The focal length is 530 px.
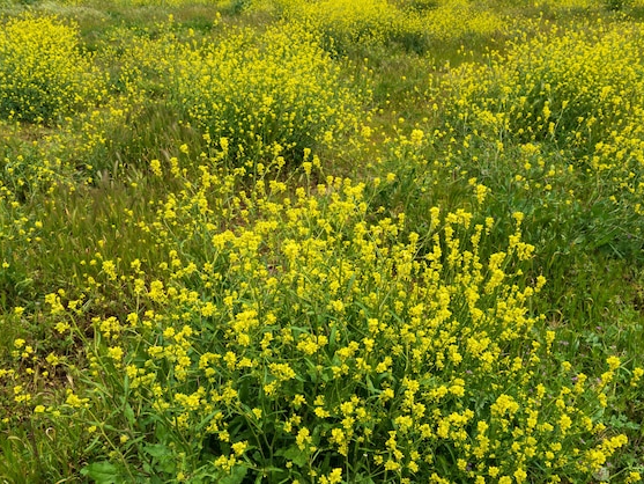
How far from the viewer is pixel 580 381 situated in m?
2.17

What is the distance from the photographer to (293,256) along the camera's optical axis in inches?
91.3

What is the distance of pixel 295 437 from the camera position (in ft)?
6.85

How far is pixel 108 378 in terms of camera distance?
2411 mm

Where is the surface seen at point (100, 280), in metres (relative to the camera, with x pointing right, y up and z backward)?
(-1.44, -0.25, -3.44)

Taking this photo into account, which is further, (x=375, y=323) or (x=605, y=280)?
(x=605, y=280)

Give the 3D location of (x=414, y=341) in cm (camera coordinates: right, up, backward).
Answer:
(38, -40, -216)

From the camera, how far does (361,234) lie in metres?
2.71

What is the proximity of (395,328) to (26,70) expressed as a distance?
5.79 metres

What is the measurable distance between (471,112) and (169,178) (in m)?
3.22

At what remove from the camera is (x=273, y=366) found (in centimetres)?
196

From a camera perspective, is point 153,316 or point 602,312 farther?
point 602,312

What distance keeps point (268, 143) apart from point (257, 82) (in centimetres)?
64

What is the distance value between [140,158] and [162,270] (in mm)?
1821

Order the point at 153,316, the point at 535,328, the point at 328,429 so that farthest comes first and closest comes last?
the point at 535,328 → the point at 153,316 → the point at 328,429

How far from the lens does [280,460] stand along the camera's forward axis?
2.16 meters

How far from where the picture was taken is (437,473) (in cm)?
217

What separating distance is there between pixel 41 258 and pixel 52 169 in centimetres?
155

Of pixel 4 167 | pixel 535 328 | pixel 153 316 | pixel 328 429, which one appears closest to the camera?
pixel 328 429

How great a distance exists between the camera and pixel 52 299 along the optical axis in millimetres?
2129

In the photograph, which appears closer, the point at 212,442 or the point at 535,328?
the point at 212,442

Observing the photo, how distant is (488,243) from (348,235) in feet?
3.86

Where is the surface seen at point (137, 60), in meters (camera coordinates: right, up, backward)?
(-2.63, 2.58, -7.56)
